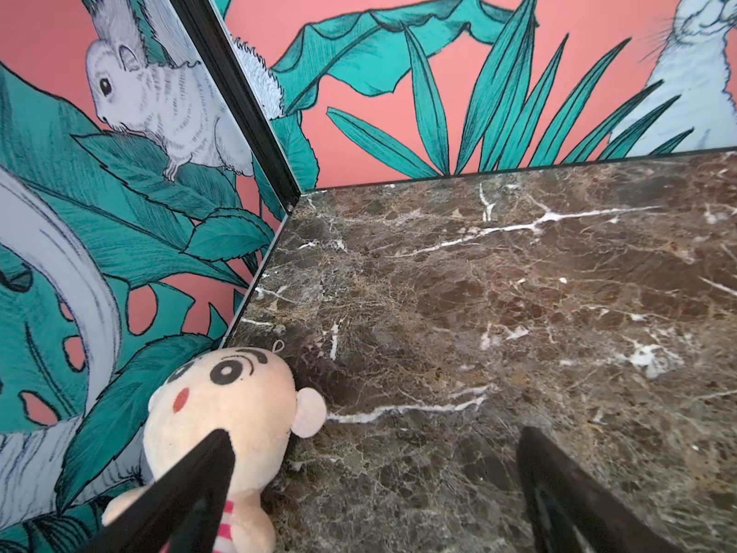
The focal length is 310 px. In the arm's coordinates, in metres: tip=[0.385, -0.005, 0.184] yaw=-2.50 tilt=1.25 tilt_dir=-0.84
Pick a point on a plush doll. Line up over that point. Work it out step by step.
Plush doll: at (224, 407)
Going straight down, the gripper lands at: (428, 526)
Gap right in the picture ≈ -0.121 m
Gap up in the picture ≈ 0.054 m
Picture right, in the arm's axes = (cos(yaw), sin(yaw)) = (cos(-2.50), sin(-2.50)) = (-0.801, -0.598)
Picture up, in the arm's axes = (-sin(yaw), cos(yaw)) = (0.598, -0.801)
Move = gap right · picture right + gap up · picture up = -0.121 · (-0.801, -0.598) + 0.054 · (0.598, -0.801) = (0.129, 0.029) m
Target = tip + move = (0.385, -0.005) + (0.129, 0.029) = (0.514, 0.024) m
Distance to move = √(0.129² + 0.029²) = 0.132 m
Lined up to begin with (within 0.02 m)? 0.132 ≥ 0.02, so no
